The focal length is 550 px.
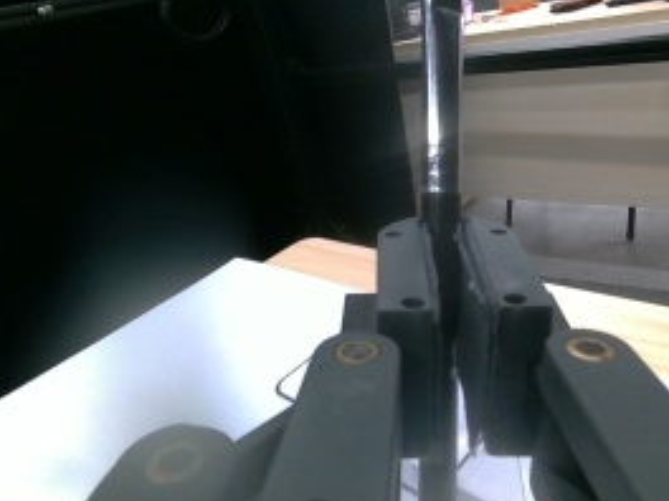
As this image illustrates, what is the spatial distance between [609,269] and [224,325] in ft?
4.708

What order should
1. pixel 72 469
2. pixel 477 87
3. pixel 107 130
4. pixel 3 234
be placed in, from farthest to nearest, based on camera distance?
pixel 477 87
pixel 107 130
pixel 3 234
pixel 72 469

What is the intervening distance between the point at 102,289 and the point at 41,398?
0.849 m

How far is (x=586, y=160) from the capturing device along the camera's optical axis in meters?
1.398

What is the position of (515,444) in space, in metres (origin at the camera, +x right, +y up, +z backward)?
(0.027, -0.029, -0.080)

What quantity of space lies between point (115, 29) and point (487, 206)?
4.646ft

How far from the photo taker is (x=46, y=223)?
1.201m

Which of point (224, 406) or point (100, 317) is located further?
point (100, 317)

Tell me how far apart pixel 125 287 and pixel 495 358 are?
1.350 m

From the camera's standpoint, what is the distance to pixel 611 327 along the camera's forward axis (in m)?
0.395

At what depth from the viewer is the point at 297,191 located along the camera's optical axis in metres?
1.649

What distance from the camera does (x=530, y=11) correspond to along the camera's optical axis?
1.600 meters

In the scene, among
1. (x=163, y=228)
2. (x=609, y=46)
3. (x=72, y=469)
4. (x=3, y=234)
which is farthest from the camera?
(x=163, y=228)

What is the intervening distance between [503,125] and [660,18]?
0.502 meters

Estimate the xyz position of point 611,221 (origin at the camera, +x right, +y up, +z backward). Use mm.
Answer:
(972, 102, -1831)

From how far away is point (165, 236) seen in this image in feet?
4.561

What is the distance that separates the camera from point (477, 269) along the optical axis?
85 mm

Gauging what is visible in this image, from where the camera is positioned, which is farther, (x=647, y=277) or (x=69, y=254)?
(x=647, y=277)

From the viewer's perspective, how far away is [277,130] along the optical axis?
5.177 feet

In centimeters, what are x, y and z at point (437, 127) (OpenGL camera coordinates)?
(1.7, 2.1, -9.1)

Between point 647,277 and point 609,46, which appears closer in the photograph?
point 609,46

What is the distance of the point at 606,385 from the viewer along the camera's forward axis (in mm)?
60

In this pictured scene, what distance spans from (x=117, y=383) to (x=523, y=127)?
1305 mm
